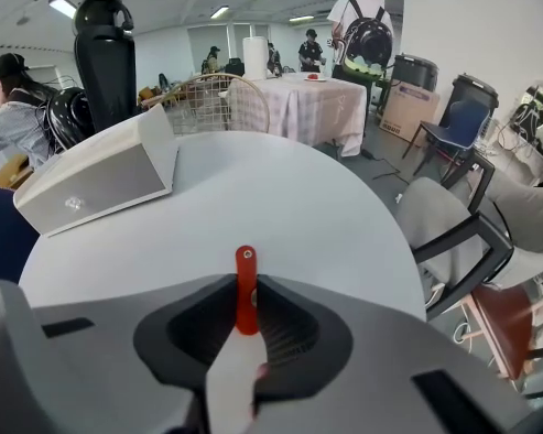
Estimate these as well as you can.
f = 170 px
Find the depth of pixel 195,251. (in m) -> 0.133
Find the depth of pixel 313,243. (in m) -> 0.141
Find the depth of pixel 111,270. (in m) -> 0.112
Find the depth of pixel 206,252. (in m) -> 0.133
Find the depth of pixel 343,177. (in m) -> 0.191
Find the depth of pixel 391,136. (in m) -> 1.810
